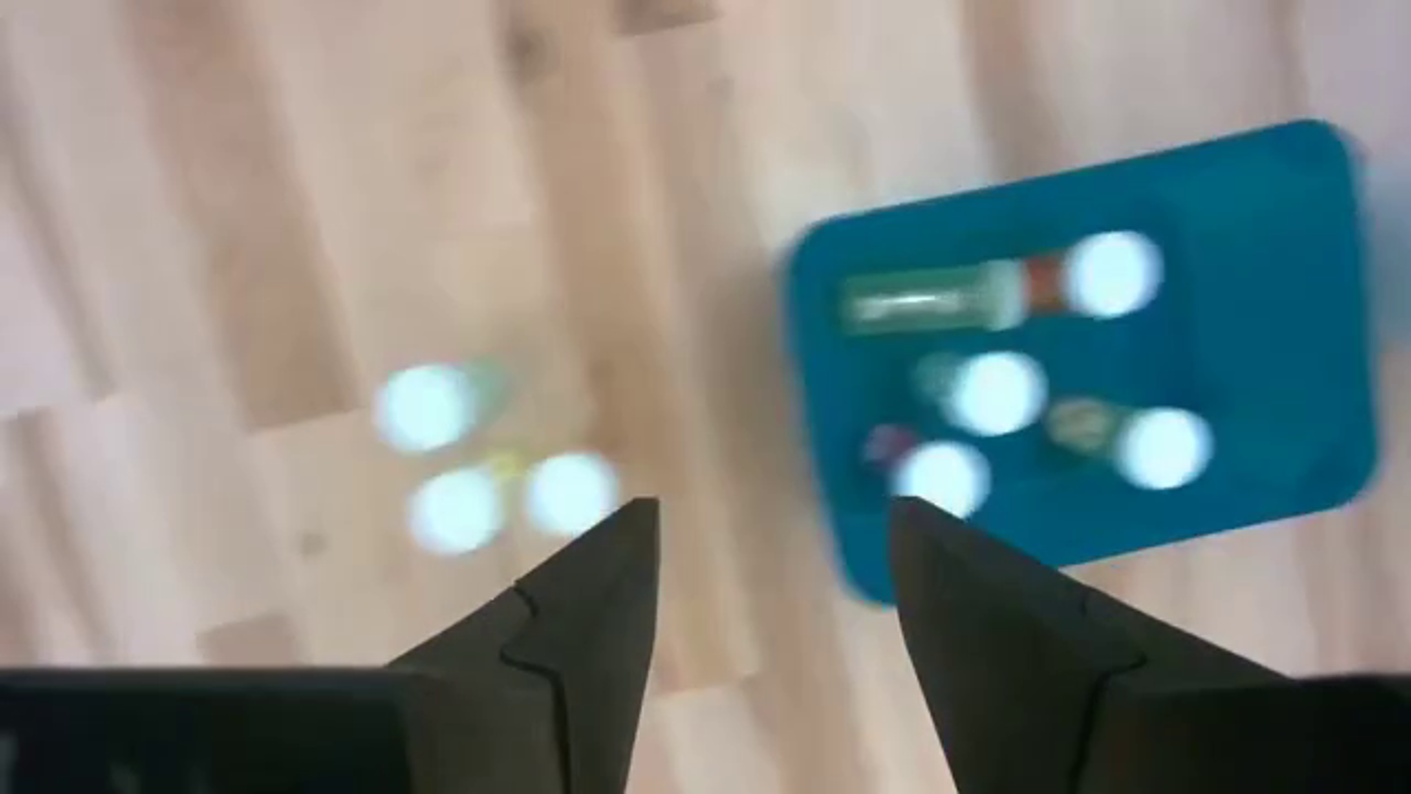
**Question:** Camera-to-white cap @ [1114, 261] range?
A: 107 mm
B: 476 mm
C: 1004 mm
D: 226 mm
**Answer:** D

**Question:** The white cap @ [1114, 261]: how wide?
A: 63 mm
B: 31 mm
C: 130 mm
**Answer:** B

